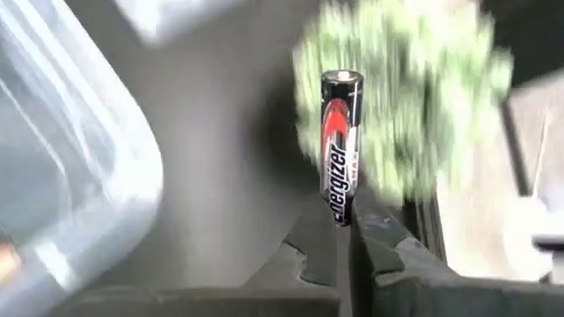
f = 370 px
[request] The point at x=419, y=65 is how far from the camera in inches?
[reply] 8.4 inches
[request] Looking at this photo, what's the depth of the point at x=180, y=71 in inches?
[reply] 11.6 inches
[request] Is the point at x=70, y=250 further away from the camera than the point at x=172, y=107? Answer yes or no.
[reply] no
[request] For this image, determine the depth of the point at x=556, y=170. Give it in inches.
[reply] 67.6 inches
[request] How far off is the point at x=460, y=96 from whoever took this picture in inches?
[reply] 8.1 inches
